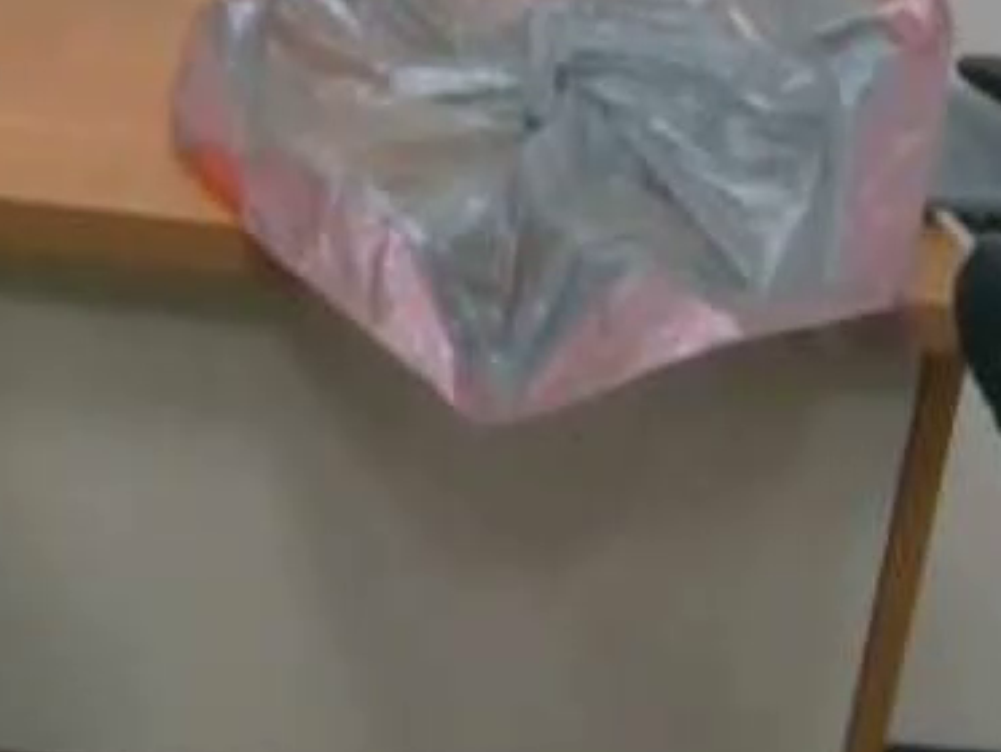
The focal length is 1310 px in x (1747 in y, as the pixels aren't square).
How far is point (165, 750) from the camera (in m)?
0.46
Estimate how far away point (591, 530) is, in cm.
44.1
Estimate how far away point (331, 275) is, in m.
0.37
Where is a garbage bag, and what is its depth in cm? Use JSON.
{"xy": [597, 192], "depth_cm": 38.3}
